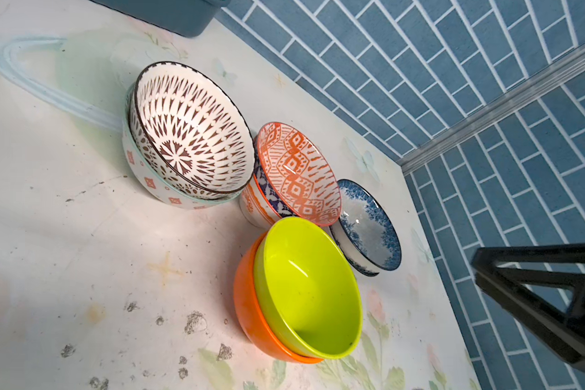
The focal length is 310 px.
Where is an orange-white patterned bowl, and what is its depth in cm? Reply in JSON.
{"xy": [294, 173], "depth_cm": 37.6}
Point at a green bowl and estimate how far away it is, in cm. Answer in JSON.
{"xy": [306, 285], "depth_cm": 30.1}
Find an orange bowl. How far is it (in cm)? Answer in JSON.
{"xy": [251, 318], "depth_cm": 24.1}
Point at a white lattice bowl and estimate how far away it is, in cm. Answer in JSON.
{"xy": [189, 129], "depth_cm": 30.0}
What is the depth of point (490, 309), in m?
0.648
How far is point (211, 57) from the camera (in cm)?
44.7
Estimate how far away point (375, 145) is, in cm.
82.6
